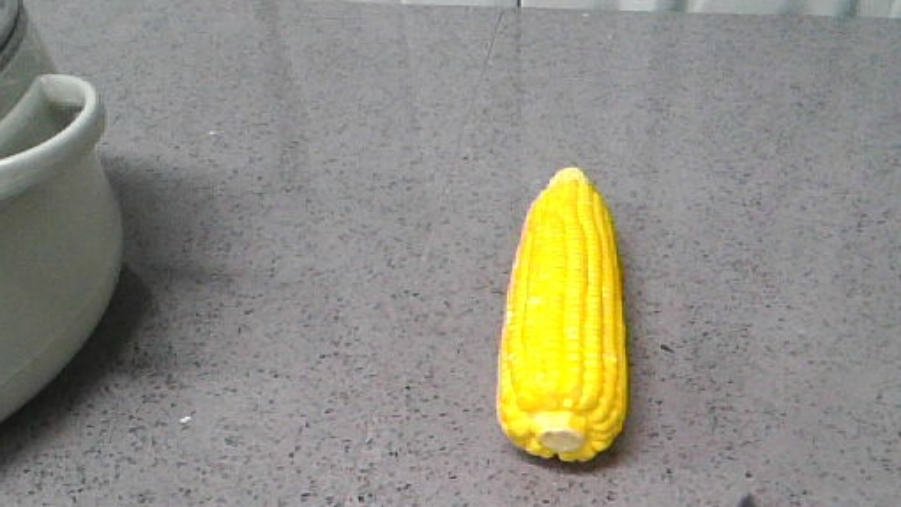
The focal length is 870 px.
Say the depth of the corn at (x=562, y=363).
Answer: about 33.0 cm
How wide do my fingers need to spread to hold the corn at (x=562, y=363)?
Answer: about 4.8 cm
